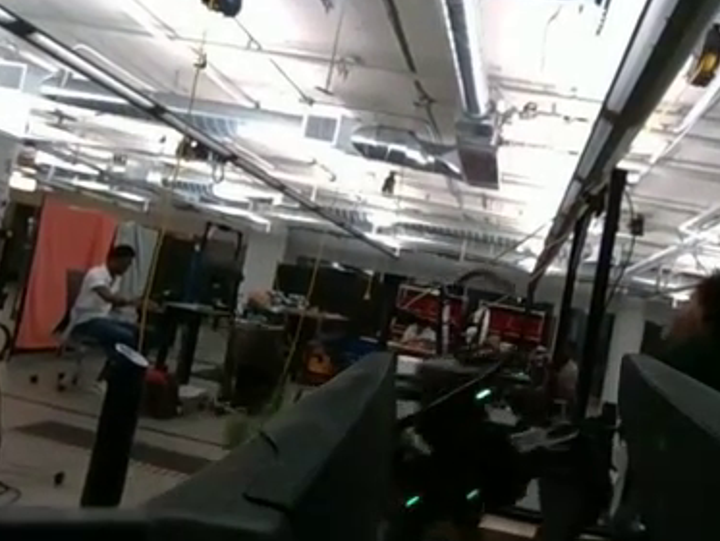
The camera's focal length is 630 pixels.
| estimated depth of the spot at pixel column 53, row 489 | 3.644 m. |
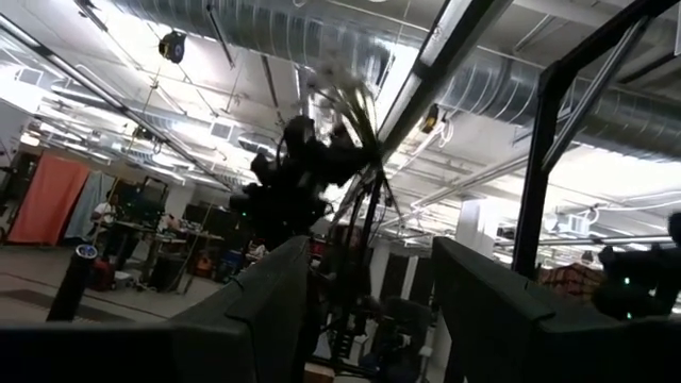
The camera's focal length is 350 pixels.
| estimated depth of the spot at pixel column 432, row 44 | 1.626 m. |
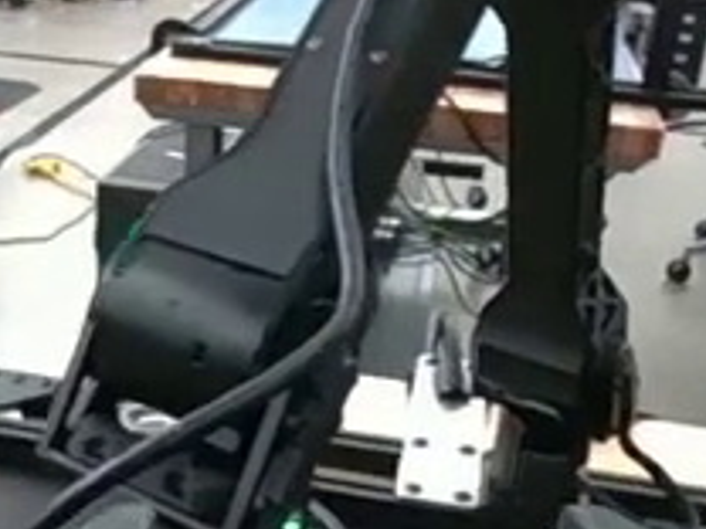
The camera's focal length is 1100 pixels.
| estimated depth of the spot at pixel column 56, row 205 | 3.361 m. |
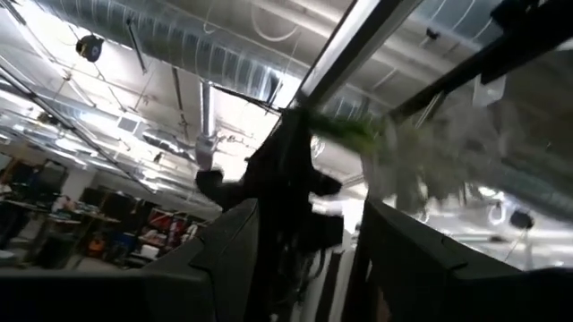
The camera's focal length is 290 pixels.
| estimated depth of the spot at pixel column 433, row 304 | 0.064 m. |
